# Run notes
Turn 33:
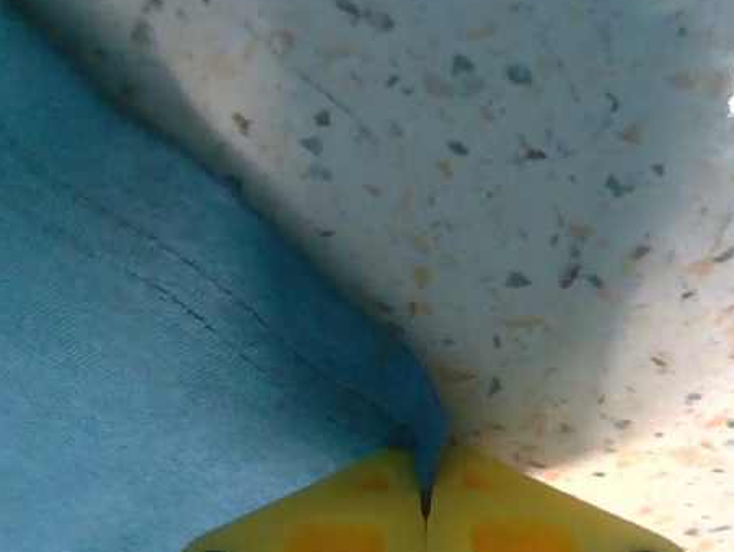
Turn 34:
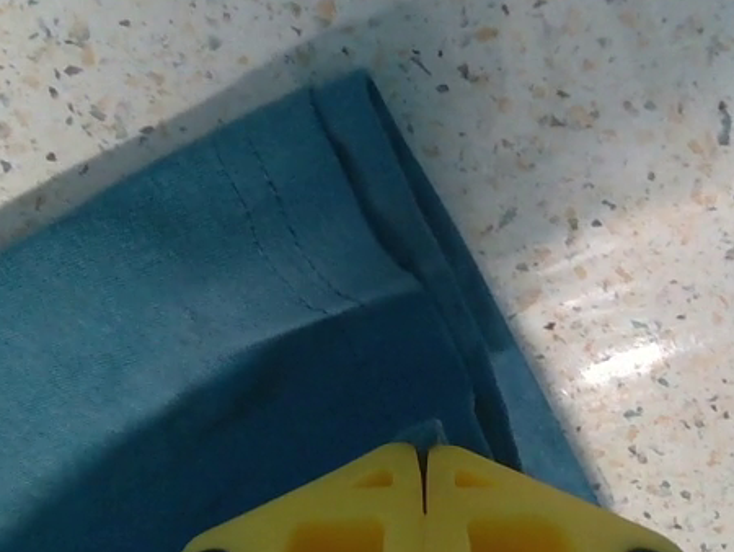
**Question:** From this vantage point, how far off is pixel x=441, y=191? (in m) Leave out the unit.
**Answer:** 0.116

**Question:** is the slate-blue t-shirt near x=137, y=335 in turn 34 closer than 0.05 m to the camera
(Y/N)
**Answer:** N

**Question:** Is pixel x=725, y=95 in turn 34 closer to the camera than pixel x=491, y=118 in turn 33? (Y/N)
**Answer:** N

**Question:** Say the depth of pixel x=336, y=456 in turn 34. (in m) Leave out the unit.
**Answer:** 0.127

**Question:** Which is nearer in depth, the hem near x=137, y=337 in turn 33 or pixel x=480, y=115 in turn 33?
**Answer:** pixel x=480, y=115 in turn 33

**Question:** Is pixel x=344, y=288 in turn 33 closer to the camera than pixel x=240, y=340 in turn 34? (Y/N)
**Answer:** Y

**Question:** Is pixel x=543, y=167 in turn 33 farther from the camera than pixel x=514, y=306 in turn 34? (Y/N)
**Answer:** N

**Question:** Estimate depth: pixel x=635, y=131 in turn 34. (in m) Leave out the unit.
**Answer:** 0.110

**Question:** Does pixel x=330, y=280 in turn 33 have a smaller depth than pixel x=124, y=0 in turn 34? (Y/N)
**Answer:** Y

